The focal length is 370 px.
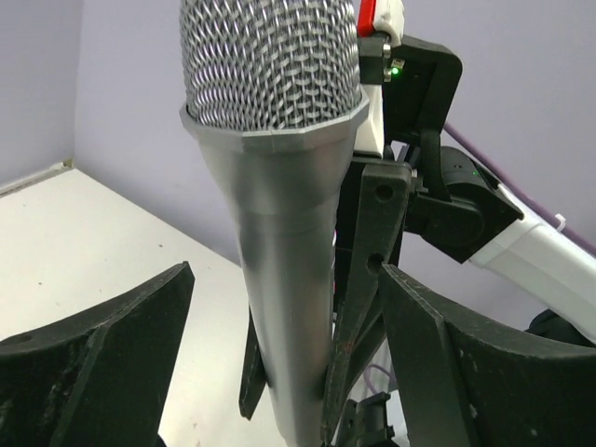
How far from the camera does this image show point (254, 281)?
5.44 inches

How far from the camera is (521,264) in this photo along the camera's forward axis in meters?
0.28

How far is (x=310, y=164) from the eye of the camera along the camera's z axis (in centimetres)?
10.5

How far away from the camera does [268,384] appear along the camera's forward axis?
0.18m

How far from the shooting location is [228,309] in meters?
0.69

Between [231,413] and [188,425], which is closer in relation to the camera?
[188,425]

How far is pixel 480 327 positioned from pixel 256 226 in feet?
0.23

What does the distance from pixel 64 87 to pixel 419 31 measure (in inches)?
25.76

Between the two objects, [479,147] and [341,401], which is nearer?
[341,401]

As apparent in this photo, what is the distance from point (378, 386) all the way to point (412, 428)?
649mm

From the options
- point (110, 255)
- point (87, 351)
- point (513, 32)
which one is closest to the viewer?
point (87, 351)

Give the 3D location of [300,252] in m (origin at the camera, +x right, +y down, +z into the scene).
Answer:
(0.000, 0.009, 0.127)

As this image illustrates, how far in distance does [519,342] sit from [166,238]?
0.76m

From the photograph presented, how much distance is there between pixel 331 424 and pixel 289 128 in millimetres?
128

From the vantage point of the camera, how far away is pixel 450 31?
0.51 meters

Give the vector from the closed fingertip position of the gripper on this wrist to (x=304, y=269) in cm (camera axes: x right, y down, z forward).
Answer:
(0.8, -0.4, -1.7)

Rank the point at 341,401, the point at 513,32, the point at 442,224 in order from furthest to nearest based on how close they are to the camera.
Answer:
the point at 513,32
the point at 442,224
the point at 341,401

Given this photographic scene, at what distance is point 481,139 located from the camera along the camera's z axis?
56.3 centimetres

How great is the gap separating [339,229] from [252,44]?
0.382ft

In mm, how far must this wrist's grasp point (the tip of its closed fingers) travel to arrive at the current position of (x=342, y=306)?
41

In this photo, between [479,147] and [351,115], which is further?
[479,147]

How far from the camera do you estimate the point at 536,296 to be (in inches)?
11.81

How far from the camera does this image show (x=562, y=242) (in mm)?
278

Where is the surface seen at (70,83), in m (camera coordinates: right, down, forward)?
(-0.453, -0.285, 0.710)

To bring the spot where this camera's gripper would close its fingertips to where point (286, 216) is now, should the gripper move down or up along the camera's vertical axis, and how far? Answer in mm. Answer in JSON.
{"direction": "up", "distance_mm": 22}

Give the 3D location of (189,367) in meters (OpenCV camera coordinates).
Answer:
(-0.176, 0.221, 0.574)

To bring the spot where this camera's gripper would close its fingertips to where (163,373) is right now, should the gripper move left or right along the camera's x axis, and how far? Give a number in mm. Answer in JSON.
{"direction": "left", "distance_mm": 39}
